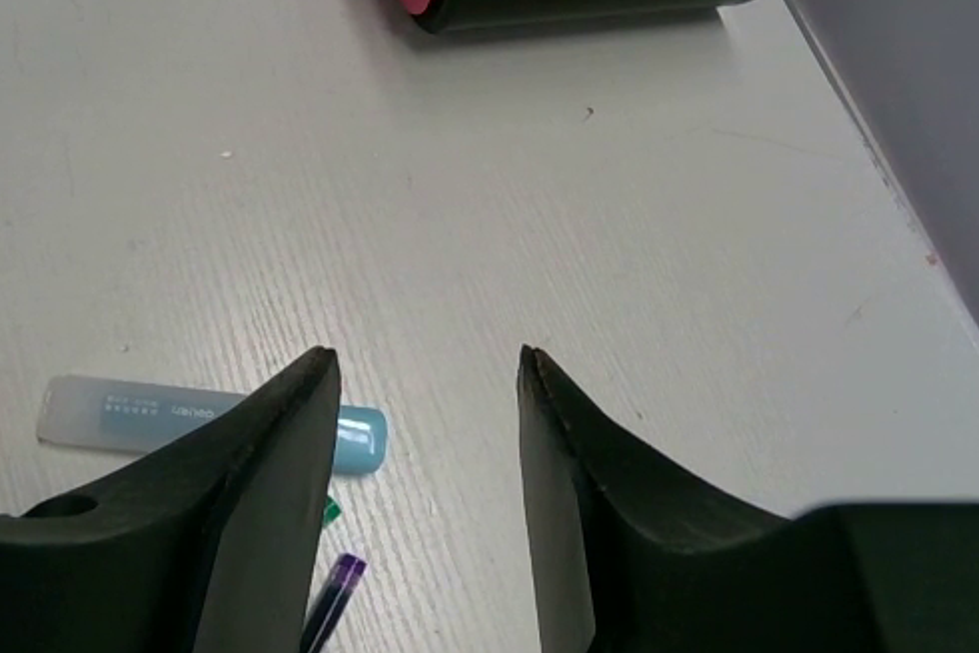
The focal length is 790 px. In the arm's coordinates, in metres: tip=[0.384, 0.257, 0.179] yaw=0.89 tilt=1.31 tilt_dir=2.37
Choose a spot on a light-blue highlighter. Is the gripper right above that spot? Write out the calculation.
Light-blue highlighter: pixel (162, 416)
Going straight down, the gripper lands at: (302, 488)
Error right in the picture ≈ -0.052 m
Error up in the picture ≈ 0.020 m
Picture right, in the arm's axes = (cos(yaw), sin(yaw)) = (cos(0.89), sin(0.89)) = (0.629, 0.777)
Picture up, in the arm's axes = (-sin(yaw), cos(yaw)) = (-0.777, 0.629)
Move = error right × picture right + error up × picture up = -0.052 × (0.629, 0.777) + 0.020 × (-0.777, 0.629) = (-0.048, -0.028) m
Goal = tip + move = (0.384, 0.257) + (-0.048, -0.028) = (0.336, 0.229) m
Distance to move = √((-0.048)² + (-0.028)²) = 0.056 m
Lined up (within 0.02 m)? 0.056 ≥ 0.02, so no
